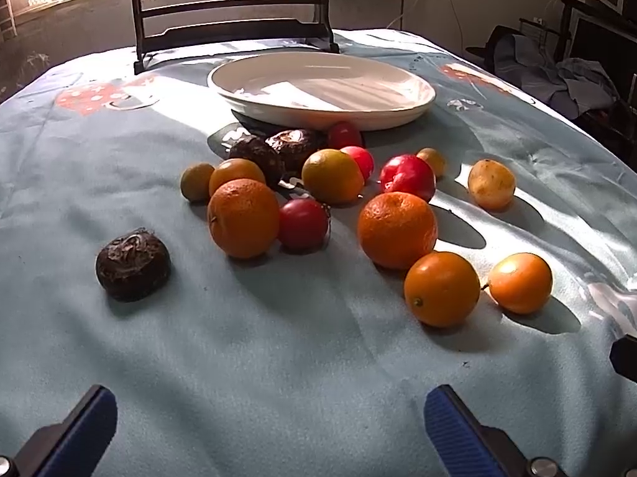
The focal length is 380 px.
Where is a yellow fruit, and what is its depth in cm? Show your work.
Location: (332, 177)
Opposite edges: (304, 164), (360, 189)
Span in the image = √((360 - 304)² + (189 - 164)²) = 61 px
Real span ≈ 4.1 cm
Distance = focal length × real span / span in the image = 380 × 4.1 / 61 = 25.5 cm
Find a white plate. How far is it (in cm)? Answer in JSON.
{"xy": [291, 90], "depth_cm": 42.2}
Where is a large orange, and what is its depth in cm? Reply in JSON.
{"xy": [398, 230], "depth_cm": 19.1}
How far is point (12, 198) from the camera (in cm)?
28.3
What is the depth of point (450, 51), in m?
1.190
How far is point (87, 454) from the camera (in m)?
0.086
